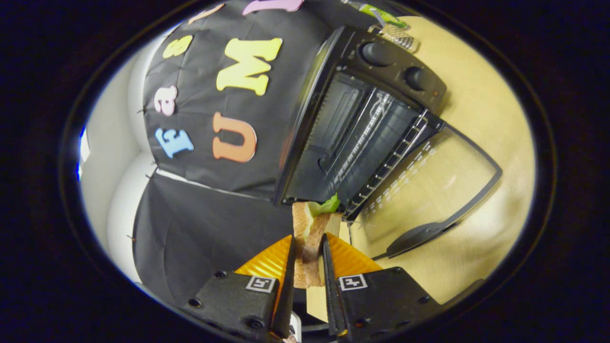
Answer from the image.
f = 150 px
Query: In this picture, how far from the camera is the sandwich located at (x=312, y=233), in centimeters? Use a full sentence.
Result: The sandwich located at (x=312, y=233) sits 12.7 centimeters from the camera.
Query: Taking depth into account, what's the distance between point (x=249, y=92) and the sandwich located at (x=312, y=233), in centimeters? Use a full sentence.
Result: Point (x=249, y=92) and the sandwich located at (x=312, y=233) are 68.6 centimeters apart.
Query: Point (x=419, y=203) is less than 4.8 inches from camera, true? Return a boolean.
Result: false
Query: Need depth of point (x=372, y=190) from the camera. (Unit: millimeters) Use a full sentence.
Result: From the lens, point (x=372, y=190) is about 262 millimeters away.
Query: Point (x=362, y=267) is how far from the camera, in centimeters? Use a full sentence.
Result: The camera is separated from point (x=362, y=267) by 7.5 centimeters.
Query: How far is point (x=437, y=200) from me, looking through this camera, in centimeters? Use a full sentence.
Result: The camera is separated from point (x=437, y=200) by 15.3 centimeters.
